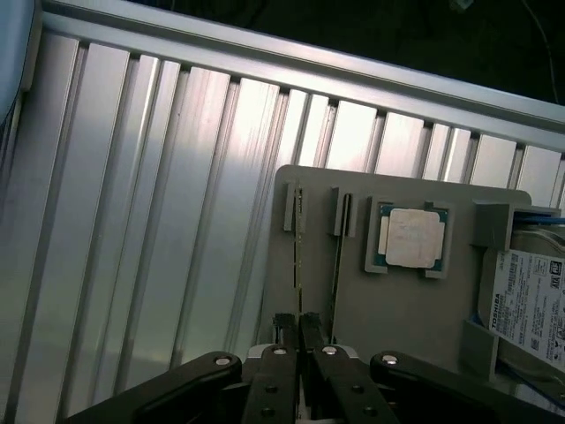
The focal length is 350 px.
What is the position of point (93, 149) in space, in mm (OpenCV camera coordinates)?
(-148, -52, 270)

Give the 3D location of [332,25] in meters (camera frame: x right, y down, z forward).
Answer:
(0.159, -0.597, 1.078)

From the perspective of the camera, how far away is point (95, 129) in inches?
10.64

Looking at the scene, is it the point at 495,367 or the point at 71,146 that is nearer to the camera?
the point at 495,367

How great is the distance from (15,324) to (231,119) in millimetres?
235

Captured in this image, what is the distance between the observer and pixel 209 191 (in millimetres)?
276

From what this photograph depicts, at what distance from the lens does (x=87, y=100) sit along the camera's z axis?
269 millimetres

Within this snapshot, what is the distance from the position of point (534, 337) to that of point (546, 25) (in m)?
1.367

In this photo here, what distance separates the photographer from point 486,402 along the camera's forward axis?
0.082m

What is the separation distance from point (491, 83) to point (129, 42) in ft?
3.946

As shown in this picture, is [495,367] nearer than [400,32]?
Yes

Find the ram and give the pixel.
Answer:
(298, 232)

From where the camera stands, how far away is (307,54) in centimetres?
27.4

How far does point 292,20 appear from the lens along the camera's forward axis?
3.518 ft

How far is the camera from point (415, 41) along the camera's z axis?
1094mm

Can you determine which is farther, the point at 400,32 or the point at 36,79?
the point at 400,32

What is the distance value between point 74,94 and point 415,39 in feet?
3.655

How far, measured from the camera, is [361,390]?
85mm

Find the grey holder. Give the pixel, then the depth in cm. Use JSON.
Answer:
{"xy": [398, 309], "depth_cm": 27.3}
